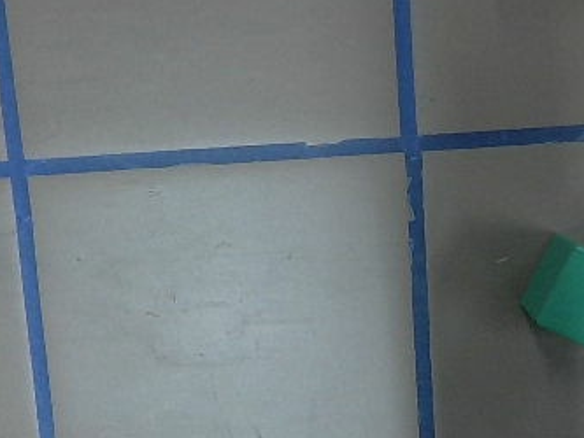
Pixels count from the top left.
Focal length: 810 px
1. How far does pixel 302,268 lie from the point of view of this shot? (in millimeters) Roughly is fine. Leave out the unit.
502
2. Pixel 302,268 to pixel 537,86, how far? (in millimeters) Roughly is fine. Leave out the unit.
179
3. How far is pixel 313,144 located from pixel 207,121? (in millimeters) Roughly is fine. Leave out the unit.
65
4. Need depth of pixel 537,86 from the camera. (in millimeters) Roughly is fine. Leave out the unit.
475
5. what's the real distance pixel 102,83 to pixel 246,242
(in millimeters) Roughly is fine. Leave out the unit.
129
6. How far does the camera sit from pixel 207,121? (in millimeters) Roughly is fine. Leave out the unit.
494
